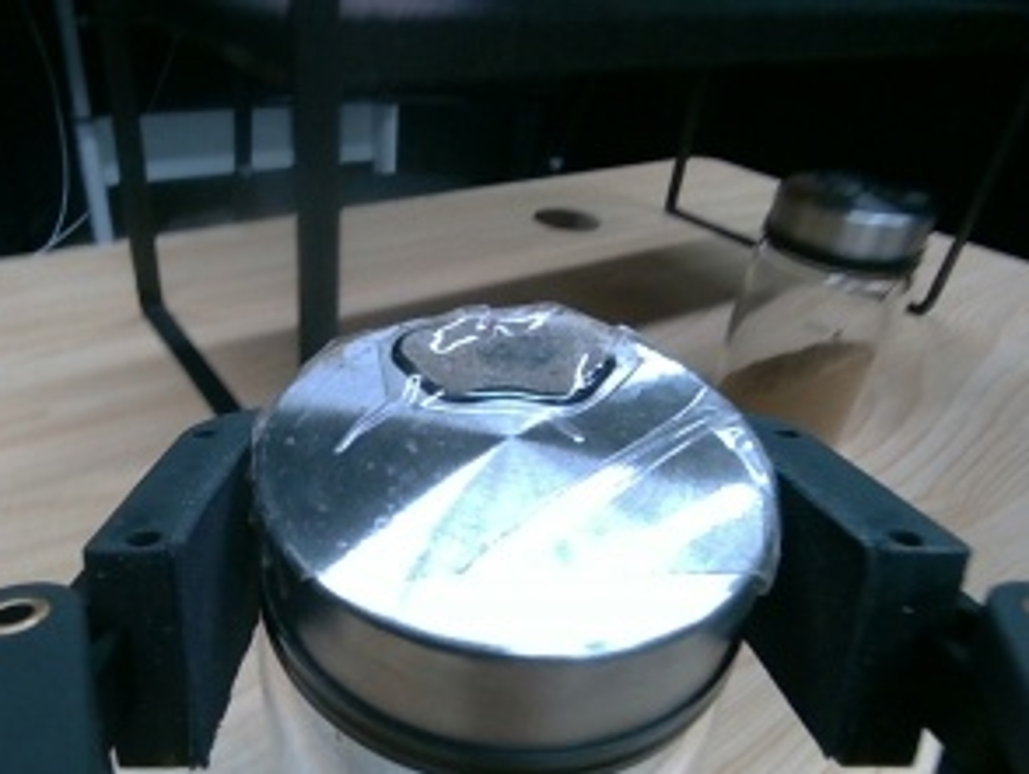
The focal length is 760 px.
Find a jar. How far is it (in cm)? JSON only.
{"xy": [817, 309], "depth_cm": 20.3}
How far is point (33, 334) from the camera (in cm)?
28.8
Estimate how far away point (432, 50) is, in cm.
14.0
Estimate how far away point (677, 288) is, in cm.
35.7
